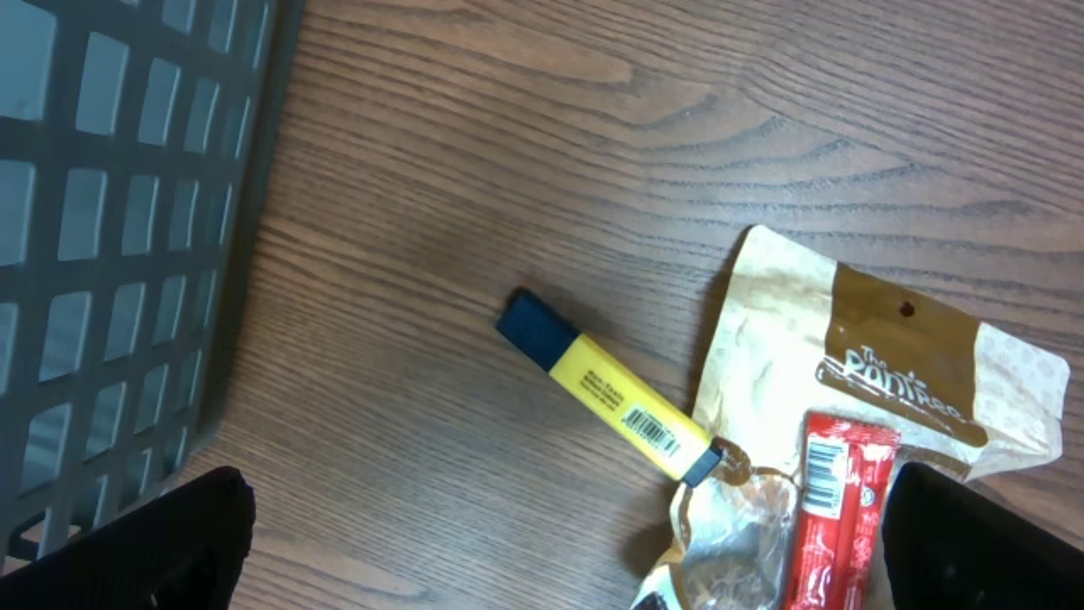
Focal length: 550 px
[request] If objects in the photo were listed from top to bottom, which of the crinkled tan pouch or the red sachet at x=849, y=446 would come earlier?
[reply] the crinkled tan pouch
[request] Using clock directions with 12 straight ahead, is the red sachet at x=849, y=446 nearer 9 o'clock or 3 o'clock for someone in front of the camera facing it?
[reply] 9 o'clock
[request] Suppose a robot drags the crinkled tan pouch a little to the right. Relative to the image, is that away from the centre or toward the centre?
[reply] away from the centre
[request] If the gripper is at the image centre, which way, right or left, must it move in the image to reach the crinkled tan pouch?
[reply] right
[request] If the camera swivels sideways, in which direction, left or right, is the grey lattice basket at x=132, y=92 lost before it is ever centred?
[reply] right
